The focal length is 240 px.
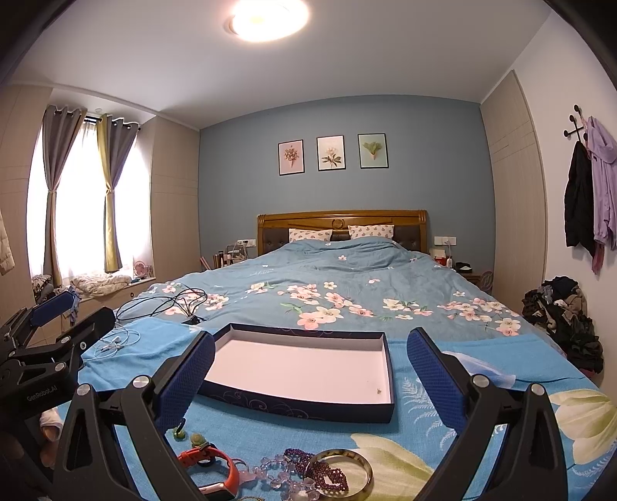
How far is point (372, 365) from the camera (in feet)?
1.114

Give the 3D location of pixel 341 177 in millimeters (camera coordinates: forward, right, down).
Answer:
(2339, 328, -941)

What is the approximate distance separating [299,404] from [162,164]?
2889mm

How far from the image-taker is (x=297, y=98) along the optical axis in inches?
86.77

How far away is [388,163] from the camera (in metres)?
2.180

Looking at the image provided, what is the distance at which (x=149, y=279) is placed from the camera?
2.137 meters

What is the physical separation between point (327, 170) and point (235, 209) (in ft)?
3.925

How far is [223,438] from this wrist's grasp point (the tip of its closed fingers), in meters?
0.190

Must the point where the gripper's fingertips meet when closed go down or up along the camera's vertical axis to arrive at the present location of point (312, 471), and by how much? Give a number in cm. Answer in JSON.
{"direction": "down", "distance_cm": 15.3}

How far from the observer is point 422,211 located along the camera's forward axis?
6.999 ft

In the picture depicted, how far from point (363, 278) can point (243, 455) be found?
1.171m

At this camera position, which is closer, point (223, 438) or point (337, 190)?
point (223, 438)

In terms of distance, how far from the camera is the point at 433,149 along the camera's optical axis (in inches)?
79.44

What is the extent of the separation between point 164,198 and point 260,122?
4.782 feet

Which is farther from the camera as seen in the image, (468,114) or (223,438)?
(468,114)

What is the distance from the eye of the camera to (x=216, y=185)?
9.014 feet

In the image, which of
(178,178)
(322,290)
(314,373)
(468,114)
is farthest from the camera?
(178,178)

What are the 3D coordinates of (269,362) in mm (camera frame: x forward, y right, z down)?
(360, -66, 155)

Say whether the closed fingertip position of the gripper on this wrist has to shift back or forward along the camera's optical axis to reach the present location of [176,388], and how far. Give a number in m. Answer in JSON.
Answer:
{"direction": "back", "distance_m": 0.065}

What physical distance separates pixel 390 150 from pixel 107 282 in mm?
3072

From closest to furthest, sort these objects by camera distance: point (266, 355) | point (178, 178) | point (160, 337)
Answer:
point (266, 355) → point (160, 337) → point (178, 178)

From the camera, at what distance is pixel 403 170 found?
2.153 m

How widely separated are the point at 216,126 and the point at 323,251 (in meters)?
2.306

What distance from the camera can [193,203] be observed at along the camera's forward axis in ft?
9.066

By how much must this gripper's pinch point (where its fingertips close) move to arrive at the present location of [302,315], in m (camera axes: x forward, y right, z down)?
(0.553, -0.022, 0.104)

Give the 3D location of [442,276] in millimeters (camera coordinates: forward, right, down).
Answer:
(1169, 736, 52)

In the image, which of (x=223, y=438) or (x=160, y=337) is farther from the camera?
(x=160, y=337)
